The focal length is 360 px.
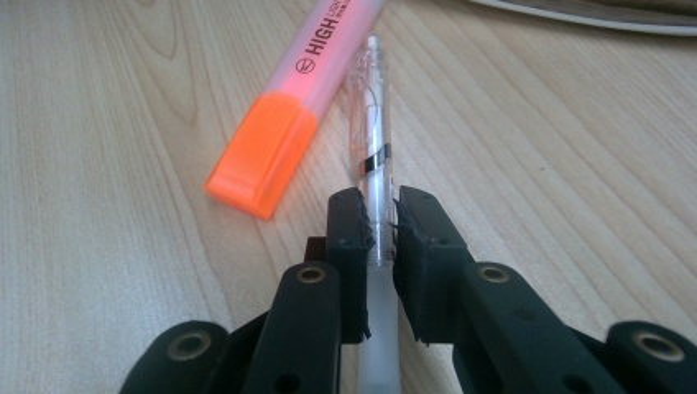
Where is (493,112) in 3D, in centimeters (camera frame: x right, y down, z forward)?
(5.5, -3.2, 13.5)

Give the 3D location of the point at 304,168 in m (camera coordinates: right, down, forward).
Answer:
(-0.016, -0.010, 0.130)

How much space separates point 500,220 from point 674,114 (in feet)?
0.264

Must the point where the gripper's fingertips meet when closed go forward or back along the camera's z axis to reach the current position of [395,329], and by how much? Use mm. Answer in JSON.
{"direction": "back", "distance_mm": 28}

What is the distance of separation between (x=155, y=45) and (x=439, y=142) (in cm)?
13.2

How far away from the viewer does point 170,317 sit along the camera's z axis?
0.364 ft

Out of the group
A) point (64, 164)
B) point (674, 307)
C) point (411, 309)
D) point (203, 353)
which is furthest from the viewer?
point (64, 164)

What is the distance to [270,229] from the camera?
0.121 meters

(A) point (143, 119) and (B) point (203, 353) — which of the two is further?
(A) point (143, 119)

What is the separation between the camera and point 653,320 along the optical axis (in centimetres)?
10.3

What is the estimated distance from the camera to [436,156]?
129 mm

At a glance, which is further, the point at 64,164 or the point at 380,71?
the point at 64,164

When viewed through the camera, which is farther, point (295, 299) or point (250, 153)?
point (250, 153)

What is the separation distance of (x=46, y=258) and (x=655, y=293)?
0.640 feet

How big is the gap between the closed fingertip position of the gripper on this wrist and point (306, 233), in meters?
0.024

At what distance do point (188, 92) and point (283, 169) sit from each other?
0.062 m

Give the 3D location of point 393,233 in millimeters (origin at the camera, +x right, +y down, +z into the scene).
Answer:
(12, 10, 92)

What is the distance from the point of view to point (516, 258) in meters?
0.113

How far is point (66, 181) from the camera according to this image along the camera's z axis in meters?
0.133

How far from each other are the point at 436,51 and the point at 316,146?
0.066 metres

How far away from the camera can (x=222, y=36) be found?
0.159 meters

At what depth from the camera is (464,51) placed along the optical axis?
14.8 cm

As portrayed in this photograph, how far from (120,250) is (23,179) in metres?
0.053

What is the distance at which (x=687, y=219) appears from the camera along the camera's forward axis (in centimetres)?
11.4

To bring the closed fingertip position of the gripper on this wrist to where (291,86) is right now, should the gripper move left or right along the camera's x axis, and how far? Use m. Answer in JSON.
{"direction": "left", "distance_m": 0.028}

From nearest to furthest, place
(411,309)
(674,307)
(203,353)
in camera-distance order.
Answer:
1. (203,353)
2. (411,309)
3. (674,307)

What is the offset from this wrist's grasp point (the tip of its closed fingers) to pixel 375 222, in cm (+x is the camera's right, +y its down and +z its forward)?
(-0.2, 0.0, -2.1)
